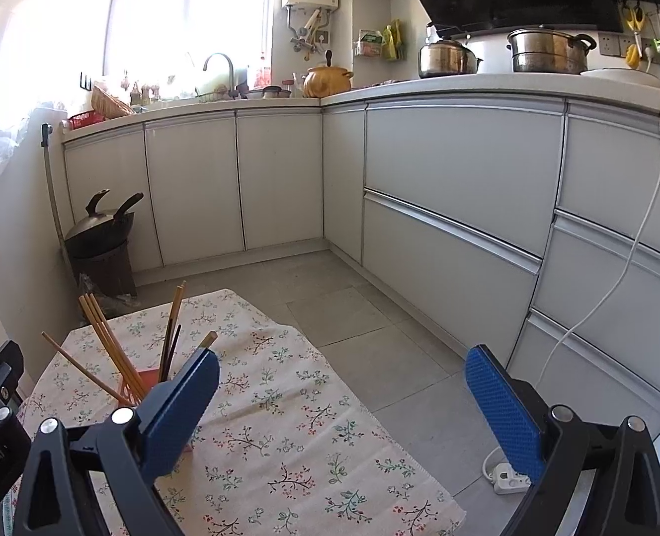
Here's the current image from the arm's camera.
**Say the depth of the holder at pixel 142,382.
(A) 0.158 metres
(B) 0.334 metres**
B

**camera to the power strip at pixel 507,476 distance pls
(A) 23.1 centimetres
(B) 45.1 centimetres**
B

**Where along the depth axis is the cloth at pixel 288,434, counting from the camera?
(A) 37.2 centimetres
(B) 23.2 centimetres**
A

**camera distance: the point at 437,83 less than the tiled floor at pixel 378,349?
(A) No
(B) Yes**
B

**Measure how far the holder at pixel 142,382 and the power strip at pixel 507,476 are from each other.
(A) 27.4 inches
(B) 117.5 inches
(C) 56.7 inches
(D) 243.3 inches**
A

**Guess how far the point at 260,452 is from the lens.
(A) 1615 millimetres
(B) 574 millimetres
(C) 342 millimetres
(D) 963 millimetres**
C

